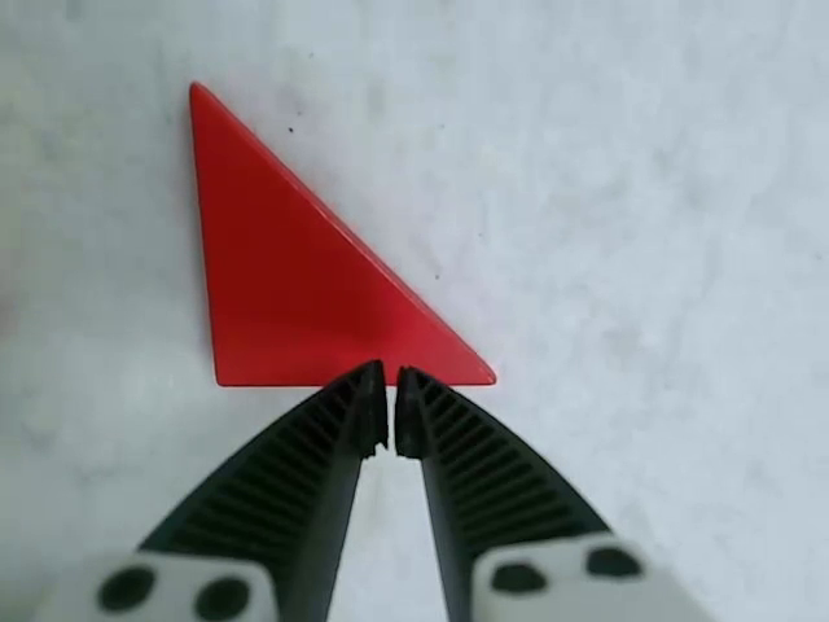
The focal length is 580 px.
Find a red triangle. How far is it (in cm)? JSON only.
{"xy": [292, 277], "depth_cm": 13.7}
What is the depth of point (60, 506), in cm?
16.0
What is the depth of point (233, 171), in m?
0.131
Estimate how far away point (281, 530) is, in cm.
8.6
